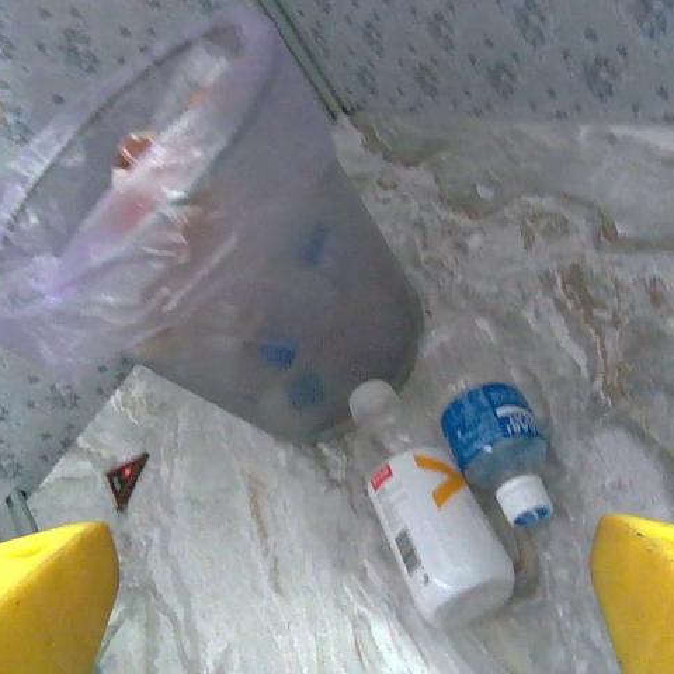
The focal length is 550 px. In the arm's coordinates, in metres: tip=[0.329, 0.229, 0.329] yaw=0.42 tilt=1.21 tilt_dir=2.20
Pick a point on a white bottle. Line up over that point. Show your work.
White bottle: at (440, 535)
Where the gripper would land: below the image
Error right in the image ≈ -0.069 m
Error up in the image ≈ 0.094 m
Image right, in the arm's axes = (cos(yaw), sin(yaw)) = (cos(0.42), sin(0.42)) = (0.913, 0.408)
Image up, in the arm's axes = (-sin(yaw), cos(yaw)) = (-0.408, 0.913)
Move = error right × image right + error up × image up = -0.069 × (0.913, 0.408) + 0.094 × (-0.408, 0.913) = (-0.101, 0.058) m
Goal = tip + move = (0.329, 0.229) + (-0.101, 0.058) = (0.228, 0.287) m
Distance to move = √((-0.101)² + 0.058²) = 0.116 m
Lined up before the move (within 0.02 m)? 0.116 ≥ 0.02, so no
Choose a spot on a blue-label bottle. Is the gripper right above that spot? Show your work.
Blue-label bottle: at (494, 437)
Where the gripper would land: below the image
Error right in the image ≈ -0.024 m
Error up in the image ≈ 0.151 m
Image right, in the arm's axes = (cos(yaw), sin(yaw)) = (cos(0.42), sin(0.42)) = (0.913, 0.408)
Image up, in the arm's axes = (-sin(yaw), cos(yaw)) = (-0.408, 0.913)
Move = error right × image right + error up × image up = -0.024 × (0.913, 0.408) + 0.151 × (-0.408, 0.913) = (-0.084, 0.128) m
Goal = tip + move = (0.329, 0.229) + (-0.084, 0.128) = (0.245, 0.357) m
Distance to move = √((-0.084)² + 0.128²) = 0.153 m
Lined up (within 0.02 m)? 0.153 ≥ 0.02, so no
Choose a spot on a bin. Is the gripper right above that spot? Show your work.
Bin: at (277, 280)
Where the gripper would land: below the image
Error right in the image ≈ -0.124 m
Error up in the image ≈ 0.247 m
Image right, in the arm's axes = (cos(yaw), sin(yaw)) = (cos(0.42), sin(0.42)) = (0.913, 0.408)
Image up, in the arm's axes = (-sin(yaw), cos(yaw)) = (-0.408, 0.913)
Move = error right × image right + error up × image up = -0.124 × (0.913, 0.408) + 0.247 × (-0.408, 0.913) = (-0.214, 0.175) m
Goal = tip + move = (0.329, 0.229) + (-0.214, 0.175) = (0.115, 0.404) m
Distance to move = √((-0.214)² + 0.175²) = 0.276 m
Lined up (within 0.02 m)? 0.276 ≥ 0.02, so no
